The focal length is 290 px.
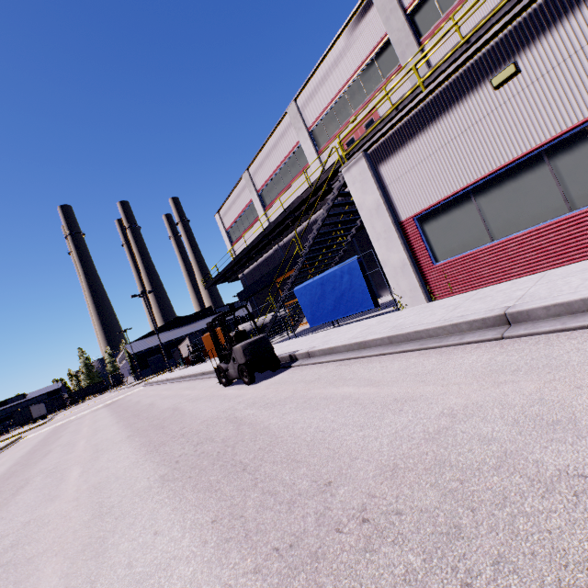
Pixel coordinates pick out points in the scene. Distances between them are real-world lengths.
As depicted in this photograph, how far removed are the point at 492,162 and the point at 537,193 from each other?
1.17m

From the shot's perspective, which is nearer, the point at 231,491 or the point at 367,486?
the point at 367,486

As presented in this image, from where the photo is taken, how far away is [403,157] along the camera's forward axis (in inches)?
324

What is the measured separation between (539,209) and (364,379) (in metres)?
5.60

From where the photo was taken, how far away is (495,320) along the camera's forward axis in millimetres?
4434

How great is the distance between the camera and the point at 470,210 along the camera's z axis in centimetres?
744

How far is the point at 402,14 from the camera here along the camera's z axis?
14.1 m

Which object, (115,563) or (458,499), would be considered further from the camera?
(115,563)

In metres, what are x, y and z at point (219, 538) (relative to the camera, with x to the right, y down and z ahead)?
(-0.60, 1.95, 2.34)

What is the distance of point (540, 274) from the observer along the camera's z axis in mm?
5973

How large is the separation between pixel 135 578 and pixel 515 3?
15381mm

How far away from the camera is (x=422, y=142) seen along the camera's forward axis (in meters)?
7.75

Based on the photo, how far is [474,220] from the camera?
7.43m

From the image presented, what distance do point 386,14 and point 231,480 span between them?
20384mm

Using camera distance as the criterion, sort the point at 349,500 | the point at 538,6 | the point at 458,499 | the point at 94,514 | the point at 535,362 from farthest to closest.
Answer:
1. the point at 538,6
2. the point at 94,514
3. the point at 535,362
4. the point at 349,500
5. the point at 458,499

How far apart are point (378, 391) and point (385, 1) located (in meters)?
19.3

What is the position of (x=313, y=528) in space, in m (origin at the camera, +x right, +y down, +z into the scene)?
(0.14, 1.63, 2.05)

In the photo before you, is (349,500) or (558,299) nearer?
(349,500)

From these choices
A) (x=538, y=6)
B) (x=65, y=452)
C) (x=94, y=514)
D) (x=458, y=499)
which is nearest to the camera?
(x=458, y=499)

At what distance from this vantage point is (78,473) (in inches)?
245

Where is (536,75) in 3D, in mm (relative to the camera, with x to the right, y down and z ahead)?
(4799, -4326, 5828)

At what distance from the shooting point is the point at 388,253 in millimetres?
9148

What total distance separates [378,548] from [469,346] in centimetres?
342
